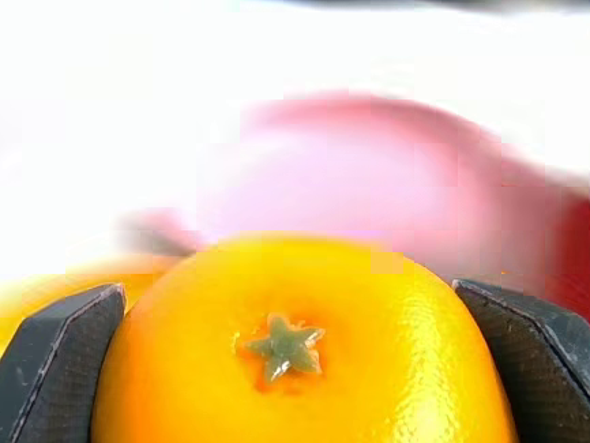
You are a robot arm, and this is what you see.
what is distance between pixel (424, 142) and pixel (230, 316)
Options: 7 inches | 12 inches
-> 12 inches
I'm trying to figure out how much farther back pixel (424, 142) is than pixel (526, 398). Any idea?
Options: 12 inches | 6 inches
-> 12 inches
What is the distance between the camera and pixel (230, 316)?
Options: 13 inches | 3 inches | 2 inches | 6 inches
-> 3 inches
If I'm looking through this camera, how far away is pixel (113, 380)?
Options: 5 inches | 2 inches | 7 inches | 3 inches
-> 3 inches
Need depth of pixel (375, 380) from the camera.
Options: 1 inch | 3 inches | 2 inches
-> 3 inches
